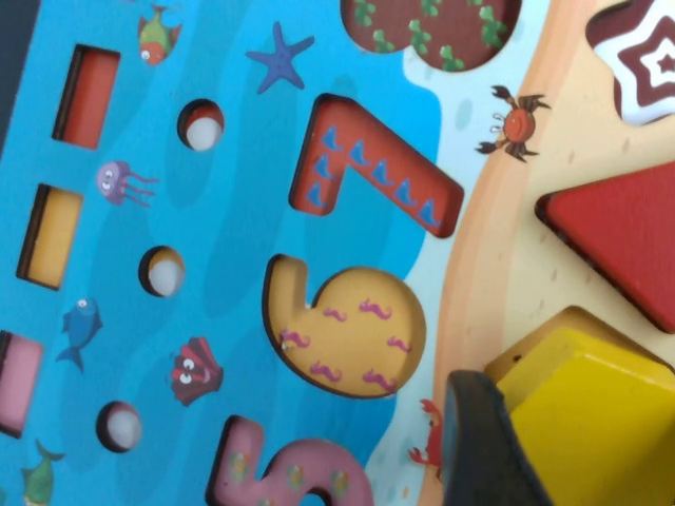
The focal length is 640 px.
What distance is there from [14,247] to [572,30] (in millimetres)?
145

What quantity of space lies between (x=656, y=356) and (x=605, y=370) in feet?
0.099

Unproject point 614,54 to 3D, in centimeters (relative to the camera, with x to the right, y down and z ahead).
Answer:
(5.8, -4.3, 13.7)

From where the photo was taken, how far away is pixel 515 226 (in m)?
0.136

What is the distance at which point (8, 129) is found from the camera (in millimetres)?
171

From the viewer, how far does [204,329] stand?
15.3 cm

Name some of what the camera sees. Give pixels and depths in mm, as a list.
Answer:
- red triangle [623,241]: 125 mm

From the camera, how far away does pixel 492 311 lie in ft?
0.447

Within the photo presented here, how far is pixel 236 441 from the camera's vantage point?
0.494 ft

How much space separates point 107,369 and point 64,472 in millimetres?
28

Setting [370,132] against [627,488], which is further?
[370,132]

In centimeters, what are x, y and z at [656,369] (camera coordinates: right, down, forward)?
(5.5, 1.9, 11.2)

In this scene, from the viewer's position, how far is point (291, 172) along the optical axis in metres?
0.151

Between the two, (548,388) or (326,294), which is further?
(326,294)

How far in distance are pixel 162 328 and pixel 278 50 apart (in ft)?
0.238

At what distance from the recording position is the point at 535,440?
0.110m

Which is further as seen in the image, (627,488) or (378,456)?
(378,456)

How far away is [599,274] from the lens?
0.132m
